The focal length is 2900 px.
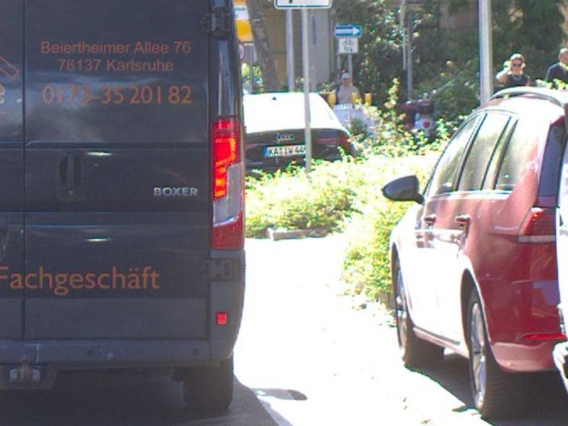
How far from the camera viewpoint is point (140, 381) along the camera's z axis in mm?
13613

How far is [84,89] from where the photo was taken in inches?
499

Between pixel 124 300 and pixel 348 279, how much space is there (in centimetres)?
954

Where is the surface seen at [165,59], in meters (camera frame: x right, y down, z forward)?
(-0.52, -0.67, 12.71)

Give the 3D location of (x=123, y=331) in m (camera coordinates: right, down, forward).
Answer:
(-0.71, 0.52, 12.76)

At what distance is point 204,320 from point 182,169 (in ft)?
2.18

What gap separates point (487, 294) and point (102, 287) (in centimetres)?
193

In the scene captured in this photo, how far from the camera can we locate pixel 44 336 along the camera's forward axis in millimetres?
12764

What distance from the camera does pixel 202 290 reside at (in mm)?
12764

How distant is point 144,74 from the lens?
41.7ft

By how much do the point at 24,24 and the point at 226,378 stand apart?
186 cm

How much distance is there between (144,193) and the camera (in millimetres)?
12714

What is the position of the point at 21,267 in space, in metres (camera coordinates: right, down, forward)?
(-1.15, 0.24, 12.68)

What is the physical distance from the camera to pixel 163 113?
1273cm

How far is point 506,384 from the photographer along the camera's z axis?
13.2 m

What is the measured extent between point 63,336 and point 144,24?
141 cm

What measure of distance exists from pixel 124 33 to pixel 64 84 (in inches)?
13.5

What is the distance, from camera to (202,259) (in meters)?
12.7
